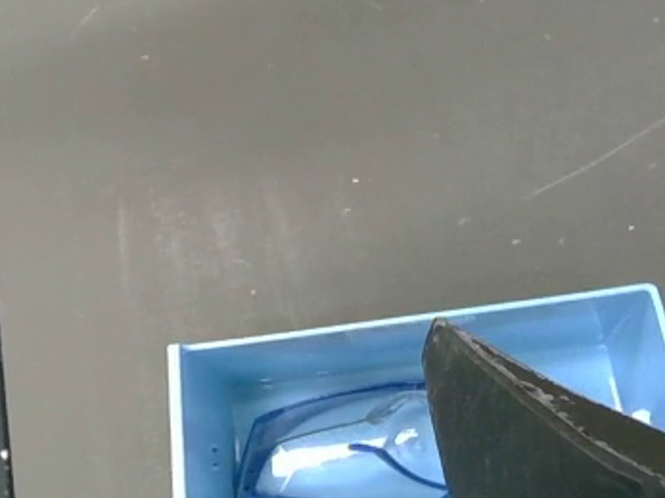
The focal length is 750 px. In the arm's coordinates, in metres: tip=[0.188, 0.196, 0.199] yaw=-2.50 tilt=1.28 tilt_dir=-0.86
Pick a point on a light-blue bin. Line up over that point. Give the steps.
Light-blue bin: at (600, 343)
Going straight down, the gripper lands at: (308, 459)
Gap right in the picture ≈ 0.119 m
Gap up in the picture ≈ 0.039 m
Picture right, in the arm's axes = (cos(yaw), sin(yaw)) = (cos(-2.50), sin(-2.50)) = (-0.801, -0.598)
Picture up, in the arm's axes = (-sin(yaw), cos(yaw)) = (0.598, -0.801)
Move = gap right × picture right + gap up × picture up = 0.119 × (-0.801, -0.598) + 0.039 × (0.598, -0.801) = (-0.072, -0.102) m
Target = tip + move = (0.188, 0.196) + (-0.072, -0.102) = (0.116, 0.094) m
Length of the move = √((-0.072)² + (-0.102)²) = 0.125 m
Lined up before the move (within 0.02 m)? 0.125 ≥ 0.02, so no
